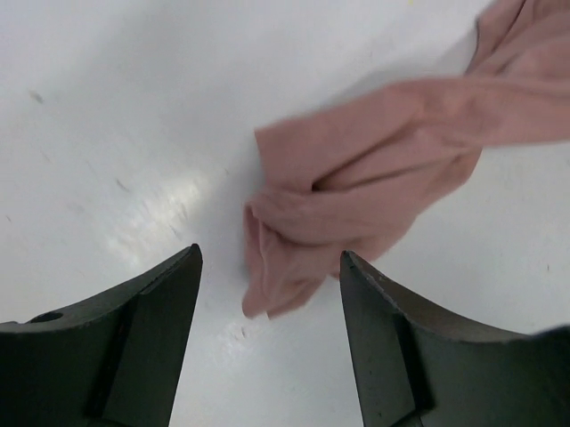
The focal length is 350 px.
(1) Where along the depth axis is point [16, 232], counting from the camera?
A. 53.2 centimeters
B. 37.3 centimeters
C. 26.1 centimeters
Solution: C
(2) How far back from the lens is point [203, 271]?
A. 28.7 centimeters
B. 45.6 centimeters
Solution: A
(3) how far away is point [339, 69] from the camera in this shot
A. 119.4 centimeters
B. 29.4 centimeters
C. 59.3 centimeters
Solution: B
(4) I'd like the distance from the camera to point [171, 279].
A. 11.2 centimeters
B. 18.6 centimeters
Solution: A
(5) Depth to point [208, 182], please.
A. 60.5 centimeters
B. 28.3 centimeters
Solution: B
(6) How far does point [222, 307] lie from the point of view of this shot?
A. 29.2 centimeters
B. 15.1 centimeters
C. 7.8 centimeters
Solution: A
